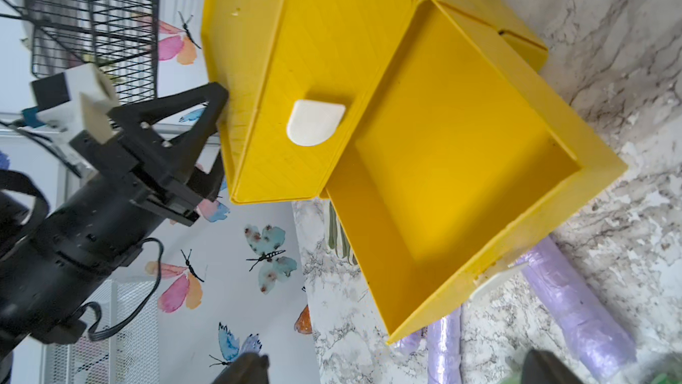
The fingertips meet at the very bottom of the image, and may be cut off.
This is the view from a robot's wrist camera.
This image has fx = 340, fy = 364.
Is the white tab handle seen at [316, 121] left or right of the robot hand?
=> left
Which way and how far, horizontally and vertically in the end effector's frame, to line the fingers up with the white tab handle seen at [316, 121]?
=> left by 48 mm, up by 20 mm
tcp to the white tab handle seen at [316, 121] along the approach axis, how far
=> ~156 mm
